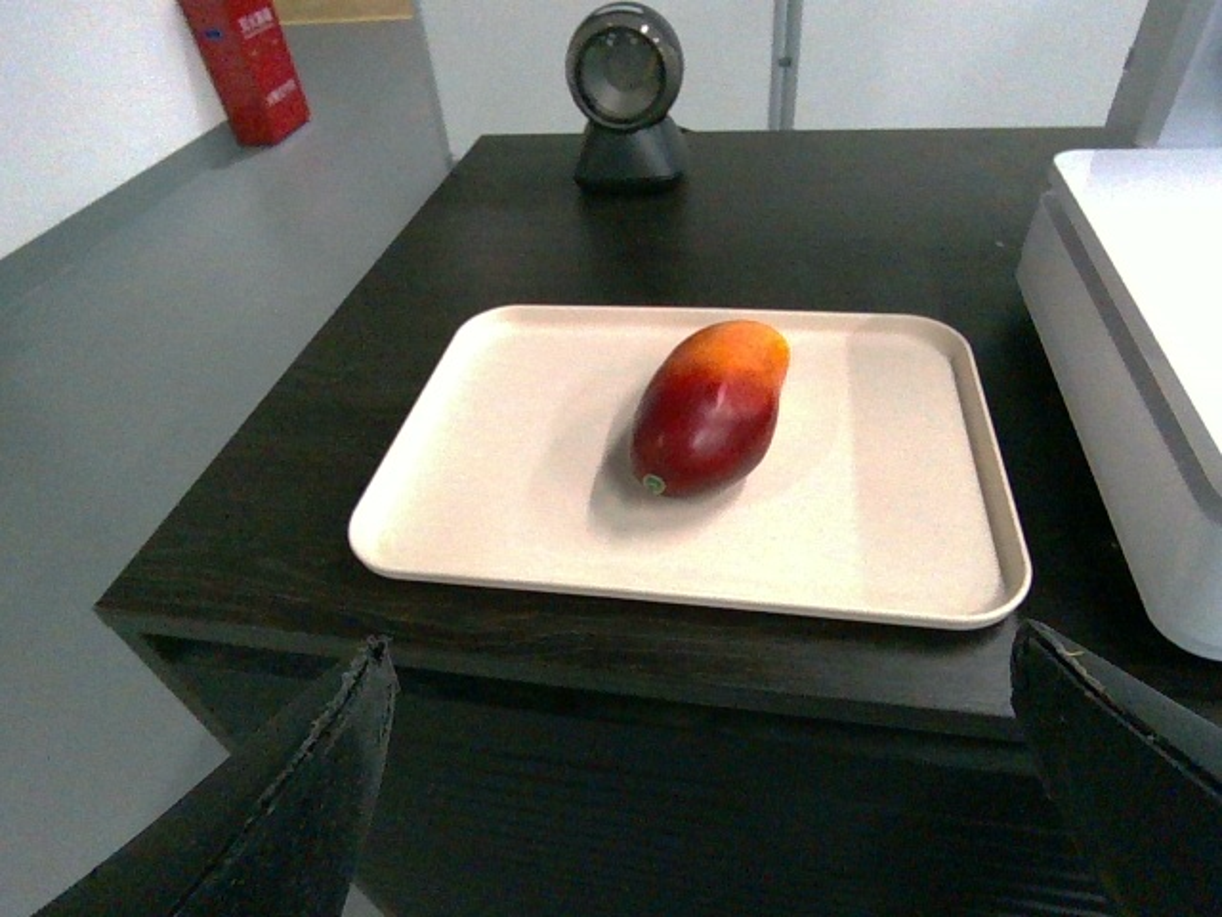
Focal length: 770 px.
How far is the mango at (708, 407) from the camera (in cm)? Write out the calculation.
True size ≈ 6.3 cm
Edges: (644, 395), (775, 421)
Size in the image = √((775 − 644)² + (421 − 395)²) = 134 px
Distance from the camera = focal length × true size ÷ size in the image = 770 × 6.3 ÷ 134 = 36.2 cm
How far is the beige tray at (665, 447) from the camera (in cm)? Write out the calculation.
True size ≈ 30.9 cm
Edges: (403, 424), (1006, 479)
Size in the image = √((1006 − 403)² + (479 − 424)²) = 606 px
Distance from the camera = focal length × true size ÷ size in the image = 770 × 30.9 ÷ 606 = 39.3 cm
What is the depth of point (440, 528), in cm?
37.5
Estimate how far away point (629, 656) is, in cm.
31.5
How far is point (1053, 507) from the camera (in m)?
0.35
